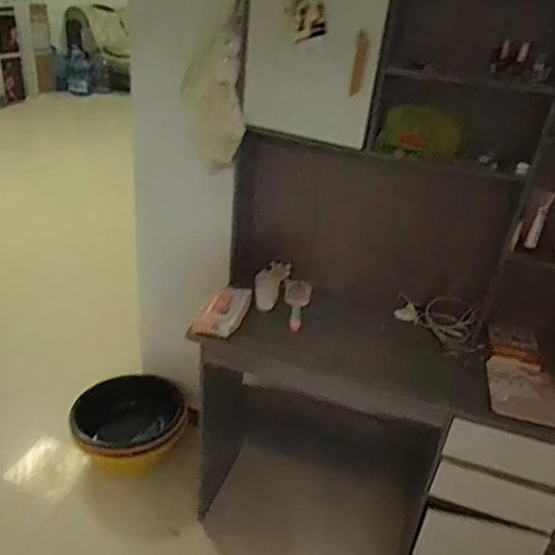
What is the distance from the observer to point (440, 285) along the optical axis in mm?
1473

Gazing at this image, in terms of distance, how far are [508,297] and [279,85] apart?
0.824 m

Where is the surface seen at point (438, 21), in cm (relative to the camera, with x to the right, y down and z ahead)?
(33.8, -53.4, 112.5)

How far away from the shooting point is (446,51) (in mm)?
1164

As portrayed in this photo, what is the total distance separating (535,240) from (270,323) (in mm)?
722

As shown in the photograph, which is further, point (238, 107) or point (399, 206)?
point (399, 206)

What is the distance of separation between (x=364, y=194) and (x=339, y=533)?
91.9 centimetres

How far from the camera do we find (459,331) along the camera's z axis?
1339 millimetres

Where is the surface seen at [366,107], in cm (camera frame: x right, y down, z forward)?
(18.9, -36.0, 114.1)

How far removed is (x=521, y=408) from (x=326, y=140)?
0.727 metres

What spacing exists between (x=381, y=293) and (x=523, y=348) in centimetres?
40.5

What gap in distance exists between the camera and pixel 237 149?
1.304m

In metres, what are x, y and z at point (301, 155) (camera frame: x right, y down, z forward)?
(0.064, -0.317, 1.395)

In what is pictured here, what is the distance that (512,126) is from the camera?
124.3 centimetres

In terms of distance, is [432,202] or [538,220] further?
[432,202]

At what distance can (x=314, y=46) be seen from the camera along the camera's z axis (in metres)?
1.156

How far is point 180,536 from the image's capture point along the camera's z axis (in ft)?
4.862

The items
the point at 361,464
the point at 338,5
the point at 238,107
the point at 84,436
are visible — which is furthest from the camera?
the point at 84,436

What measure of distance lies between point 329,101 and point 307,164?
9.66 inches

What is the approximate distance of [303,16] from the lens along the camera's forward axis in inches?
42.79

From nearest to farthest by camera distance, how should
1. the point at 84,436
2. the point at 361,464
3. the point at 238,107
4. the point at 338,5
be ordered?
the point at 338,5
the point at 238,107
the point at 361,464
the point at 84,436

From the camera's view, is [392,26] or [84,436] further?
[84,436]

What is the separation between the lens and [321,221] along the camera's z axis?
1464mm
